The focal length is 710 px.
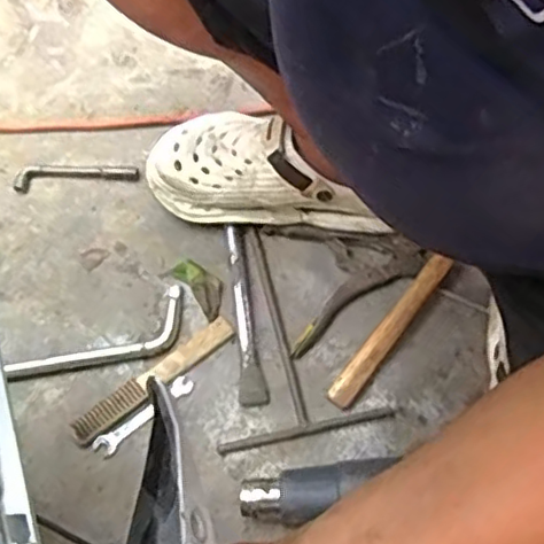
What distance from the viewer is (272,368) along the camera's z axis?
0.74 m

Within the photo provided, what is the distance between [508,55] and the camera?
27.9cm

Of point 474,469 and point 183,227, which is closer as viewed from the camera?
point 474,469

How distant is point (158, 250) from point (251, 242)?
105mm

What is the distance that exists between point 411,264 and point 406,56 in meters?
0.47

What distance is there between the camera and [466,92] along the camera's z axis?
0.31 m

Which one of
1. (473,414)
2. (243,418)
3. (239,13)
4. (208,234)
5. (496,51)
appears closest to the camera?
(496,51)

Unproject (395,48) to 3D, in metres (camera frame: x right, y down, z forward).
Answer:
(0.055, -0.098, 0.327)

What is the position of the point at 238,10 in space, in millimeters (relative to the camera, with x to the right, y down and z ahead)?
(-23, -178, 505)

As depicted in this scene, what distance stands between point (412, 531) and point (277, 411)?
16.22 inches

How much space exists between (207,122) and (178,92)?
0.13 meters

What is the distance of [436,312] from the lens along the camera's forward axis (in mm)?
769

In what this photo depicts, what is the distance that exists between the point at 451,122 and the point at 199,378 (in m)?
0.47

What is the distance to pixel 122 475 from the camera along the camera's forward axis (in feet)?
2.28

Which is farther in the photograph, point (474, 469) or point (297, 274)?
point (297, 274)

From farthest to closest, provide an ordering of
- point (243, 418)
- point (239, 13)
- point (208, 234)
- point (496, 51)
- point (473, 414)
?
point (208, 234), point (243, 418), point (239, 13), point (473, 414), point (496, 51)

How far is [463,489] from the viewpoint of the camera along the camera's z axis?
311 mm

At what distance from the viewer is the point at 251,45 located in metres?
0.53

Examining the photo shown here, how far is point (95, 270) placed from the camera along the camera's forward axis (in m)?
0.79

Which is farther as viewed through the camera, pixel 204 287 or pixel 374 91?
pixel 204 287

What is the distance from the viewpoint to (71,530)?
0.67 m

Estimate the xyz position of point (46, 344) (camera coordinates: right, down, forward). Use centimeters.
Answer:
(-24.3, 7.9, 75.4)

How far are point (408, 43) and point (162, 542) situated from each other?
0.28 m
